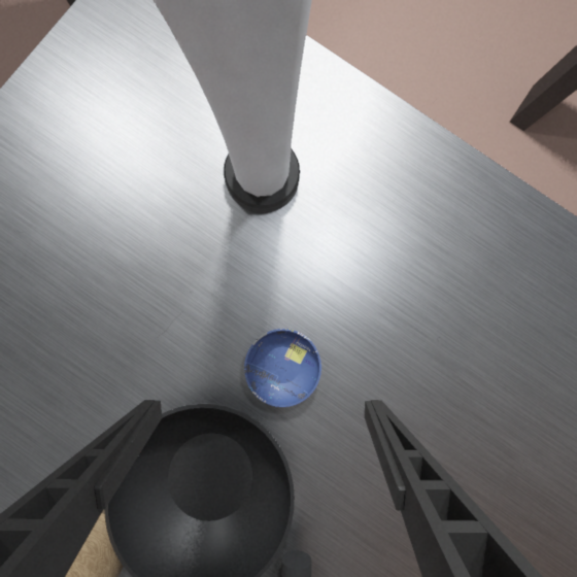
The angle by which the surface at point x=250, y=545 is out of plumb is 38 deg.
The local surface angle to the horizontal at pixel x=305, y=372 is 28 deg.
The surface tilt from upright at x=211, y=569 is 35 deg.
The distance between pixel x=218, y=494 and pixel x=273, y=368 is 0.147 meters.
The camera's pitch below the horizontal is 84 deg.
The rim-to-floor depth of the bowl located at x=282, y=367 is 0.021 meters.
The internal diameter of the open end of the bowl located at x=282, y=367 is 0.080 meters.
